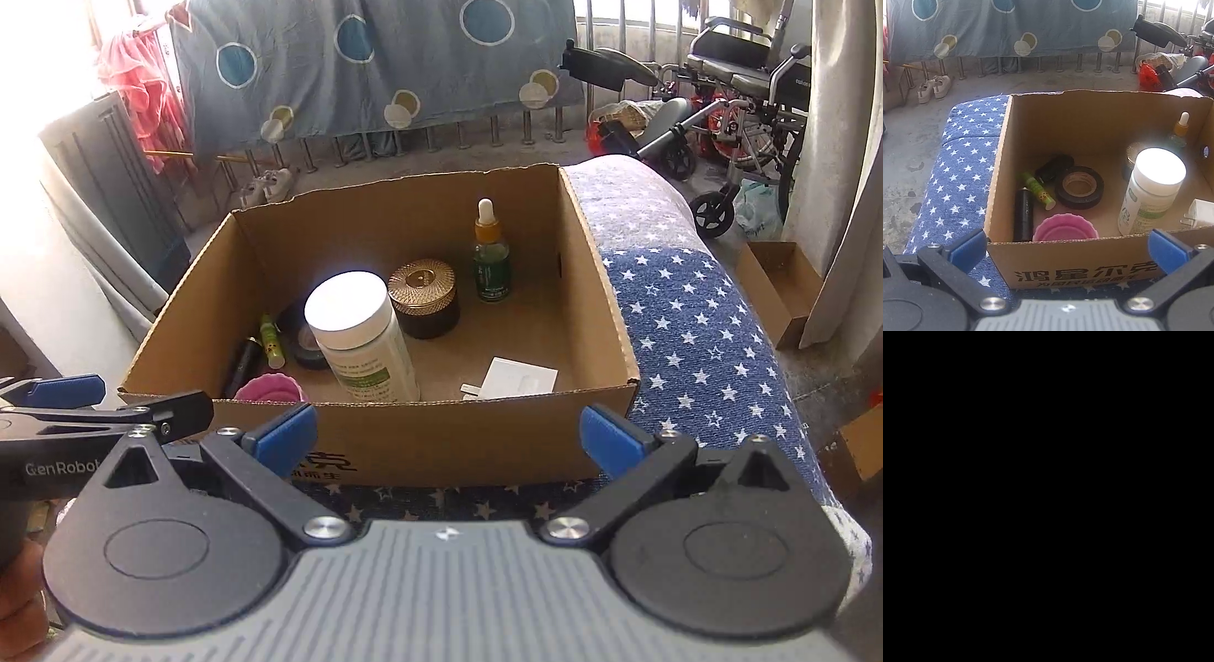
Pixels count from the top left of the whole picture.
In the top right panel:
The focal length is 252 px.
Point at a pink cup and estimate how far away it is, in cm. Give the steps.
Location: (1065, 229)
Edge pixels: (1036, 228), (1093, 225)
Size in pixels = sqrt((1093 - 1036)**2 + (228 - 225)**2) = 57 px
Real size ~ 6.2 cm
Depth = focal length * real size / size in pixels = 252 * 6.2 / 57 = 27.4 cm
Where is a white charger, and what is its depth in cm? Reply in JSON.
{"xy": [1207, 214], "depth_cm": 25.7}
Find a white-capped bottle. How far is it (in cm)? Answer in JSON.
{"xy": [1153, 192], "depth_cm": 22.8}
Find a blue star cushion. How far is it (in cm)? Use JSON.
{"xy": [961, 162], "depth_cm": 38.5}
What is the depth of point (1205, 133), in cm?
36.6
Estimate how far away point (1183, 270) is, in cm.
7.3
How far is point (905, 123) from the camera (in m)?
1.300
